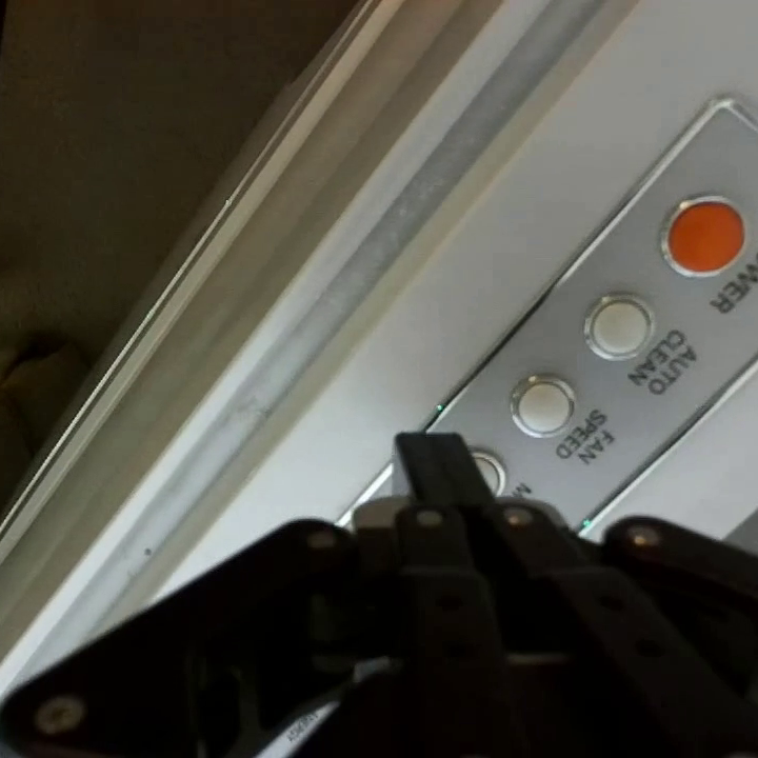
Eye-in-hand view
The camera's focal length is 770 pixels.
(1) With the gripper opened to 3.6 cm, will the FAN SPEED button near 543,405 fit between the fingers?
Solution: yep
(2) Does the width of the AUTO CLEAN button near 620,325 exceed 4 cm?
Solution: nope
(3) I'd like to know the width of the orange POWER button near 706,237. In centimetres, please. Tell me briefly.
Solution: Probably around 1.7 cm.
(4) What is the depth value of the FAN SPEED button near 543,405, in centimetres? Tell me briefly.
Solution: 18.9 cm.
